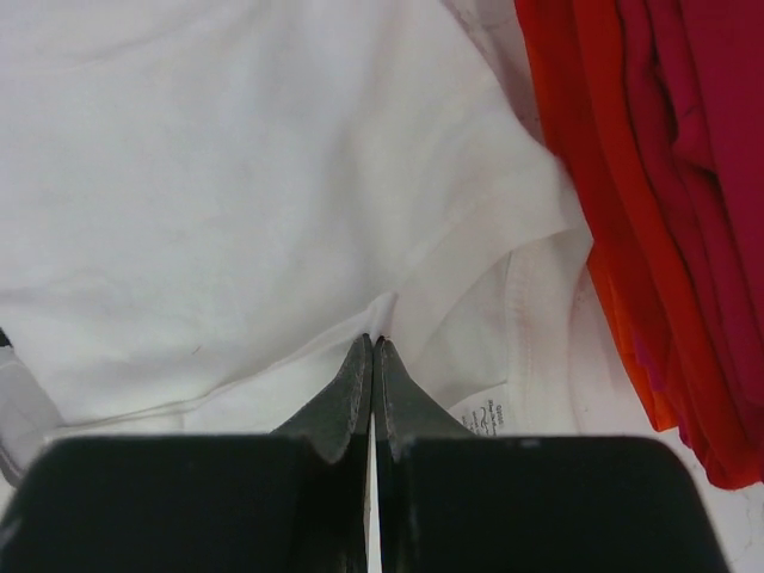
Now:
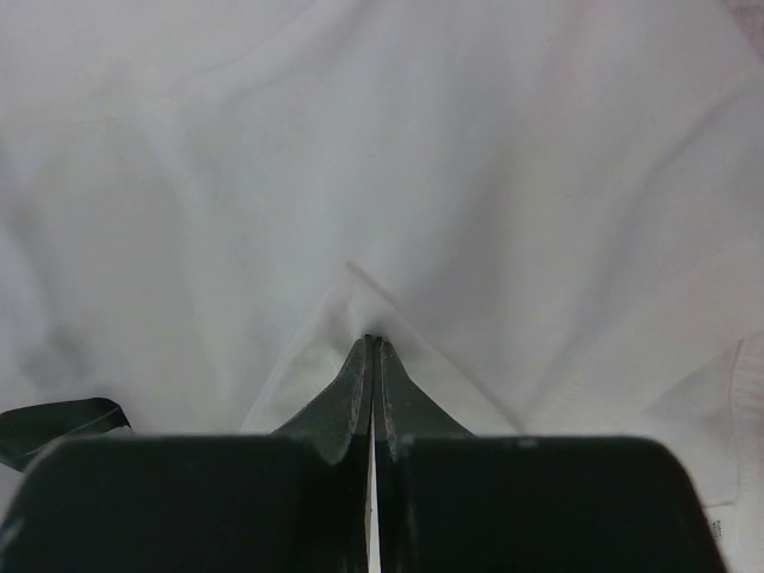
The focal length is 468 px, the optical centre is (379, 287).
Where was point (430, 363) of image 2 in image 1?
[283, 354]
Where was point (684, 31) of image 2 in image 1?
[401, 109]
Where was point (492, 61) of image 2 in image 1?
[289, 135]
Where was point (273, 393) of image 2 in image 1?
[160, 406]
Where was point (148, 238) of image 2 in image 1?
[42, 290]
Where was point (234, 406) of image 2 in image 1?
[127, 426]
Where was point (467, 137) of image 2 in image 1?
[281, 185]
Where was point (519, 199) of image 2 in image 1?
[324, 222]
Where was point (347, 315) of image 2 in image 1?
[214, 327]
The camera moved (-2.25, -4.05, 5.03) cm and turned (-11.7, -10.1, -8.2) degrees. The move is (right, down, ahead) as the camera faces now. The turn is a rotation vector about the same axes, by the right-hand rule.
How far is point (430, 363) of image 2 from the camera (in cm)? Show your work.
Match in image 1: (283, 354)
Lens distortion: small
Without the rotation = (283, 354) rotated by (11.7, 10.1, 8.2) degrees = (366, 249)
Shift in y = 249 - 363 = -114 px
Pixels from centre = 249 - 287 = -38 px
Depth = (focal length * move down - pixels from centre * move ahead) / shift = (468 * (-4.05) - (-38) * 5.03) / (-114) = (-1895.4 - (-191.14)) / (-114) = -1704.26 / (-114) = 14.9 cm
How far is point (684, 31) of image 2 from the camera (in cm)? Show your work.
Match in image 1: (401, 109)
Lens distortion: small
Without the rotation = (401, 109) rotated by (11.7, 10.1, 8.2) degrees = (529, -7)
Shift in x = 529 - 684 = -155 px
Pixels from centre = 529 - 379 = 150 px
Depth = (focal length * move right - pixels from centre * move ahead) / shift = (468 * (-2.25) - 150 * 5.03) / (-155) = (-1053 - 754.5) / (-155) = -1807.5 / (-155) = 11.7 cm
